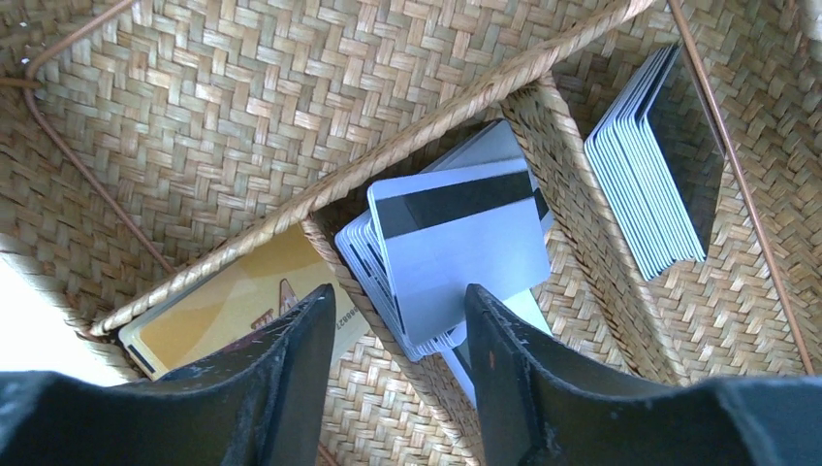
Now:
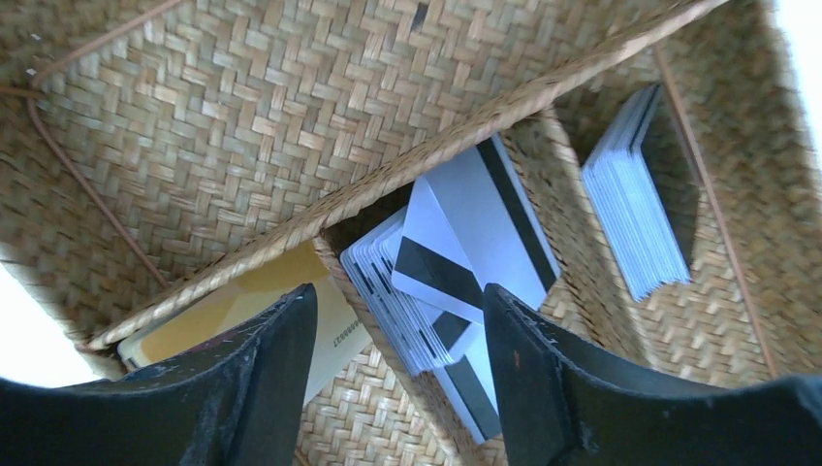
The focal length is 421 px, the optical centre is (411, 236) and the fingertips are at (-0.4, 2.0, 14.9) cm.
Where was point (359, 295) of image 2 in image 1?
[354, 278]
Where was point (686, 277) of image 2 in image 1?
[701, 254]
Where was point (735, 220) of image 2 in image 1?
[762, 191]
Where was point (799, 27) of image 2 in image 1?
out of view
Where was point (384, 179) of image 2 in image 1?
[375, 157]
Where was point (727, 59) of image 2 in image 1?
[753, 12]
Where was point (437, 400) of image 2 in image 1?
[443, 382]
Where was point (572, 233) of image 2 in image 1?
[579, 209]
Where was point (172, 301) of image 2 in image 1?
[165, 287]
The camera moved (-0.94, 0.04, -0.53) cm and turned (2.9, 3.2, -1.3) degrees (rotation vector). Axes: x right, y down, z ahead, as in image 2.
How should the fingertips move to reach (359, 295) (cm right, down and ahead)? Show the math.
Match in image 1: (354, 278)
Lens distortion: small
Without the rotation = (354, 278) rotated by (-2.9, -3.2, 1.3) degrees = (328, 299)
Parallax in x = 328 - 359 = -31 px
Pixels from centre = 328 - 411 = -83 px
Depth = (focal length * move right - pixels from centre * move ahead) / parallax = (421 * (-0.94) - (-83) * (-0.53)) / (-31) = (-395.74 - 43.99) / (-31) = -439.73 / (-31) = 14.2 cm
Right of the camera = (x - centre x) * depth / focal length = (359 - 411) * 14.2 / 421 = -1.8 cm
Down from the camera = (y - centre y) * depth / focal length = (295 - 236) * 14.2 / 421 = 2.0 cm
Offset = (right, down, depth) - fingertips = (-1.8, 2.0, 14.2) - (-0.4, 2.0, 14.9) = (-1.4, 0.0, -0.7) cm
Is that point where the fingertips would close? yes
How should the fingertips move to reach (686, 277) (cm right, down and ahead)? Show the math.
Match in image 1: (701, 254)
Lens distortion: small
Without the rotation = (701, 254) rotated by (-2.9, -3.2, 1.3) degrees = (668, 281)
Parallax in x = 668 - 686 = -18 px
Pixels from centre = 668 - 411 = 257 px
Depth = (focal length * move right - pixels from centre * move ahead) / parallax = (421 * (-0.94) - 257 * (-0.53)) / (-18) = (-395.74 - (-136.21)) / (-18) = -259.53 / (-18) = 14.4 cm
Right of the camera ≈ 9.6 cm
Down from the camera ≈ 1.4 cm
Offset = (right, down, depth) - fingertips = (9.6, 1.4, 14.4) - (-0.4, 2.0, 14.9) = (10.0, -0.6, -0.5) cm
Is that point where the fingertips would close? no
